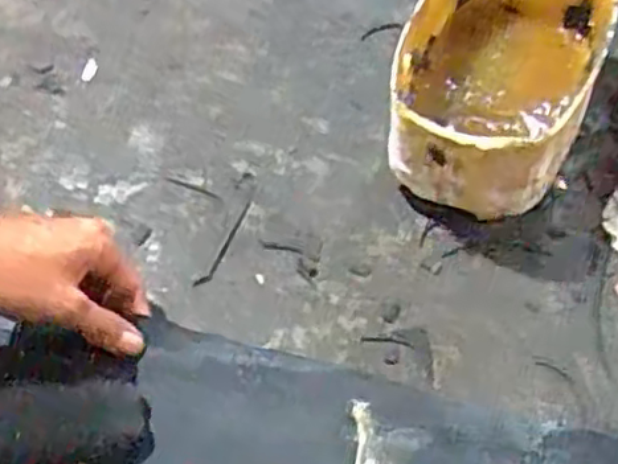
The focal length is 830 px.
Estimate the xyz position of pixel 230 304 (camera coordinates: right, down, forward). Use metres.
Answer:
(-0.050, 0.047, 0.542)

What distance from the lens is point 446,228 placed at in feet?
1.866

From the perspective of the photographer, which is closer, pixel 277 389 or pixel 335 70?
pixel 277 389

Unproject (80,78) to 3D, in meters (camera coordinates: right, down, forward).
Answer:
(-0.169, -0.113, 0.642)

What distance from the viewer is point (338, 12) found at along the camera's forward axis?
2.185 feet

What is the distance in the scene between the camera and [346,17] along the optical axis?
65.9cm

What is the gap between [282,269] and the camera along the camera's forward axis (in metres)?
0.558

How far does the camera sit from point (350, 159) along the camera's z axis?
1.964 feet

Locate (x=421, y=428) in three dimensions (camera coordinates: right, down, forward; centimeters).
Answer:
(6.8, 11.9, 49.4)

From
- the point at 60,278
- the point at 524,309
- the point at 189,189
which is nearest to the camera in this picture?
the point at 60,278

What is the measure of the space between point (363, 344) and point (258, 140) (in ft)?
0.601

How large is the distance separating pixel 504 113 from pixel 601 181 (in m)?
0.084

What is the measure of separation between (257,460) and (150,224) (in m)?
0.182

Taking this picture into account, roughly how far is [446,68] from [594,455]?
0.284 m

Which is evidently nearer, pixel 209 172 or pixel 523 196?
pixel 523 196

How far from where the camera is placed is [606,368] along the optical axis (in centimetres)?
50.8

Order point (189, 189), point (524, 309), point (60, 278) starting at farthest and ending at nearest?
point (189, 189) → point (524, 309) → point (60, 278)

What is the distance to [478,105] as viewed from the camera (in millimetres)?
599

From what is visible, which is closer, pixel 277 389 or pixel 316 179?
pixel 277 389

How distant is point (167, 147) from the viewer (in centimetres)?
61.5

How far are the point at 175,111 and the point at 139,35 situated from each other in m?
0.079

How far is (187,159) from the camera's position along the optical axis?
608 mm

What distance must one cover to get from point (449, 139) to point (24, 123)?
0.322 m
